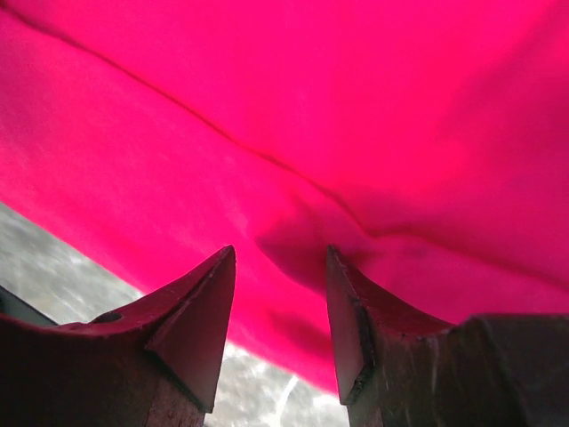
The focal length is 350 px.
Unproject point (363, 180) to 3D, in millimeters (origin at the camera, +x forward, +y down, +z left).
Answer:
(127, -12, -26)

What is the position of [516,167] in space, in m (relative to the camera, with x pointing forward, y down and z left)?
(0.108, -0.014, -0.070)

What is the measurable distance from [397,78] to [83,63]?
13.3 cm

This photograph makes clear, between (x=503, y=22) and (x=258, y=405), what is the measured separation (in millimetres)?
239

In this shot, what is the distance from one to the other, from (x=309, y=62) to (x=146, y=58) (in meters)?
0.07

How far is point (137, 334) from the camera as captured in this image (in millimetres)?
60

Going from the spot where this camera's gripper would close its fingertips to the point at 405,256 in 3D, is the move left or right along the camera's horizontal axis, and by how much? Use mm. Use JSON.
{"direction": "right", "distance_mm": 49}

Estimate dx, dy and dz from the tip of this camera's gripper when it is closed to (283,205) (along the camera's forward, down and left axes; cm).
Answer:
(-0.5, -2.1, -0.2)

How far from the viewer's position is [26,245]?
250mm

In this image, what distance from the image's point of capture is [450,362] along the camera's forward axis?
0.04 m

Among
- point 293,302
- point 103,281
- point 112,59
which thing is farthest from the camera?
point 103,281

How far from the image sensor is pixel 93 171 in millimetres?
180

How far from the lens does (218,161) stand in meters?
0.15

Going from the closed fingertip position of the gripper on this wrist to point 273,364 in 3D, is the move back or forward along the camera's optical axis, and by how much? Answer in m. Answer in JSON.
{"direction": "forward", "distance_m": 0.055}

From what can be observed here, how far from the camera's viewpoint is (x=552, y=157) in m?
0.10

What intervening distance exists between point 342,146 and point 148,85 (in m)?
0.09

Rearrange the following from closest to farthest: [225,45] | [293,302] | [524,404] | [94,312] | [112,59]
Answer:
[524,404] → [225,45] → [112,59] → [293,302] → [94,312]

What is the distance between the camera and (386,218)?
131 mm

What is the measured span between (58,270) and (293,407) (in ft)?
0.62

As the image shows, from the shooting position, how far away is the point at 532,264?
119 millimetres

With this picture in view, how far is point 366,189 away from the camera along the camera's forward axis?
5.06 inches

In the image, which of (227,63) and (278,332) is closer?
(227,63)

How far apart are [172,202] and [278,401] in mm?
143

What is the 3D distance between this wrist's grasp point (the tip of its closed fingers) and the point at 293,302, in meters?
0.03

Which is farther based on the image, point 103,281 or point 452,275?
point 103,281

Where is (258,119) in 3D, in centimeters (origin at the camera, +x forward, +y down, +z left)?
(13.2, -3.5, 1.3)

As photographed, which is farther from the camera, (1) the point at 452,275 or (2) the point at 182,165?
(2) the point at 182,165
